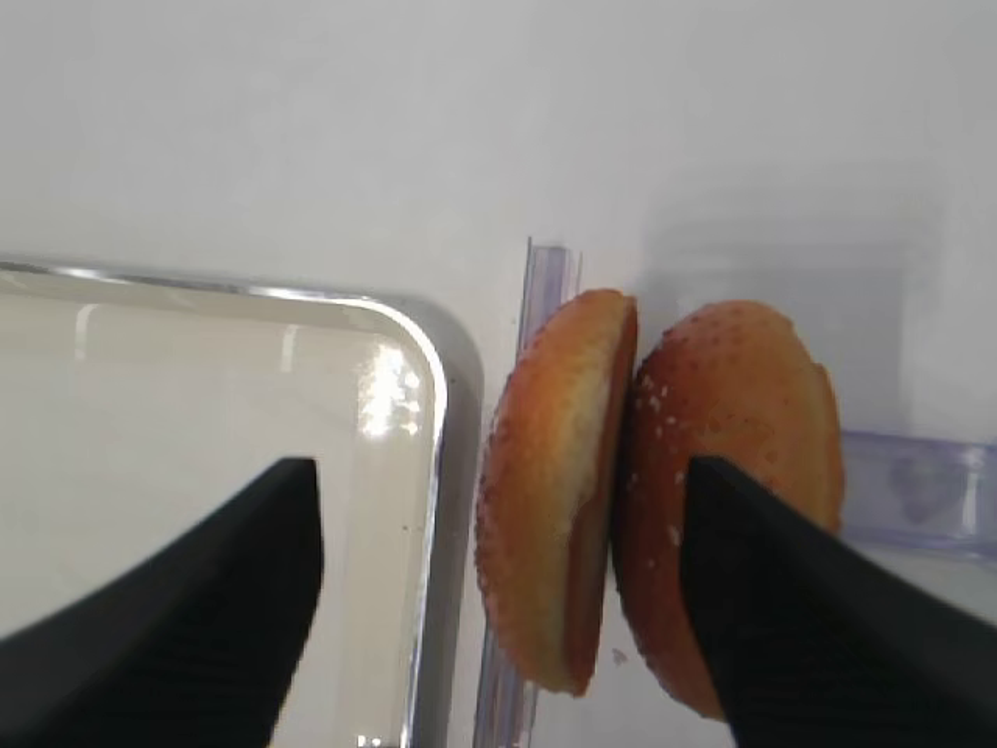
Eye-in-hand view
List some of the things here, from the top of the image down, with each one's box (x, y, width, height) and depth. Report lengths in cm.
- clear plastic strip: [474, 243, 106, 505]; 24.5 cm
- metal tray: [0, 262, 447, 486]; 25.4 cm
- clear plastic strip: [843, 432, 154, 129]; 22.8 cm

